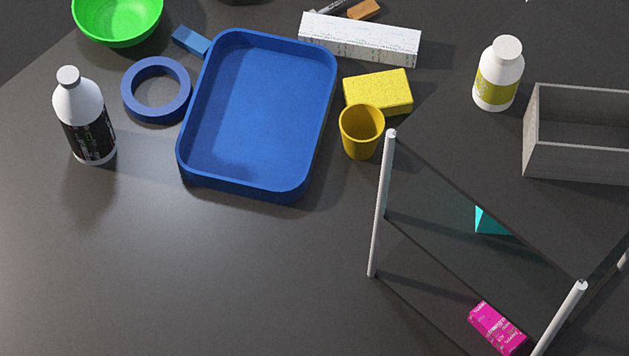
depth reading for the sponge near column 380, row 92 ... 1.61 m
depth reading for the tray near column 257, row 116 ... 1.64 m
depth reading for the block near column 191, row 41 ... 1.68 m
depth reading for the spot at column 91, row 139 ... 1.53 m
